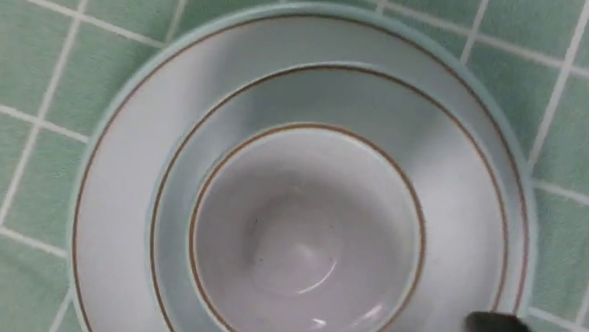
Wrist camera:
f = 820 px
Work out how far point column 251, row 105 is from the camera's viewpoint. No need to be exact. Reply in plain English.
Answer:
Seen from the camera, point column 251, row 105 lies at a depth of 13 inches.
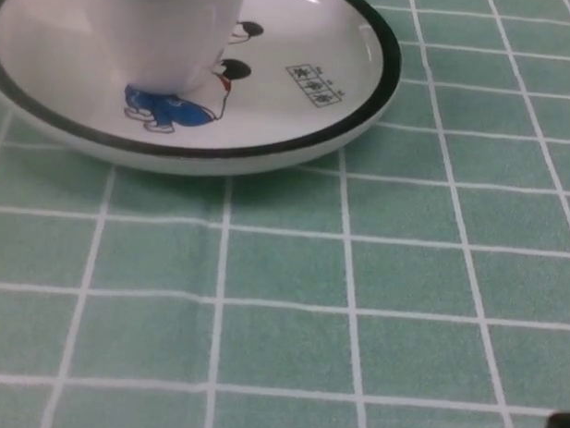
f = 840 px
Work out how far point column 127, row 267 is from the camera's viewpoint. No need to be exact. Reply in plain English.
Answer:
Seen from the camera, point column 127, row 267 lies at a depth of 12 inches.
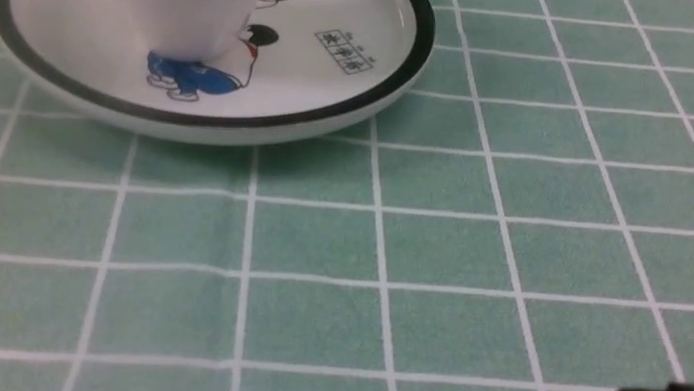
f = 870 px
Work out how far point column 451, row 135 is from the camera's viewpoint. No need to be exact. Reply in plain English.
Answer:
Seen from the camera, point column 451, row 135 lies at a depth of 15 inches.
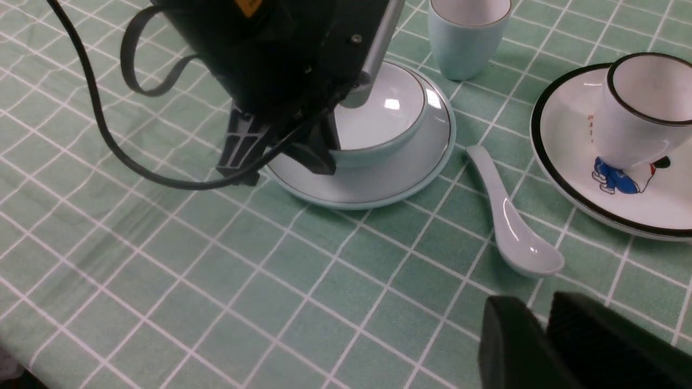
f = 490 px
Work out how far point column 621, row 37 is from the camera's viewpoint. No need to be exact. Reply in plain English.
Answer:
Seen from the camera, point column 621, row 37 lies at a depth of 21 inches.
